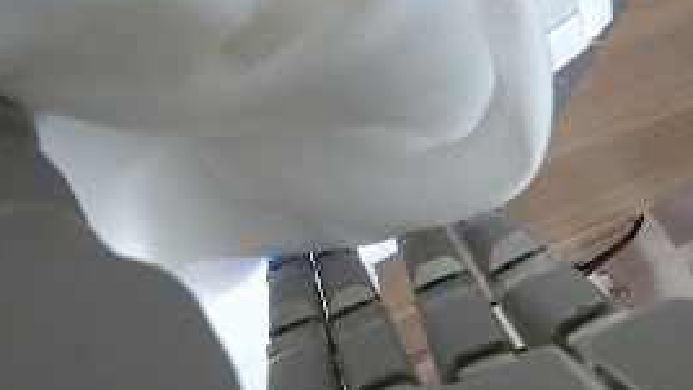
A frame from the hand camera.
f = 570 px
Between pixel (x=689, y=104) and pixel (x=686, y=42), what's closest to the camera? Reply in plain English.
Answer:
Pixel (x=686, y=42), by the look of it.
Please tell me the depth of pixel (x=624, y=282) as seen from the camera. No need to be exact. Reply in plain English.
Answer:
Somewhere near 65 cm.
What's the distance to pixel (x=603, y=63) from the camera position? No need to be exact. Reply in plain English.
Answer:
About 26 cm.
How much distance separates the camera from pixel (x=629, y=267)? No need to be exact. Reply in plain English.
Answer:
The depth is 65 cm.
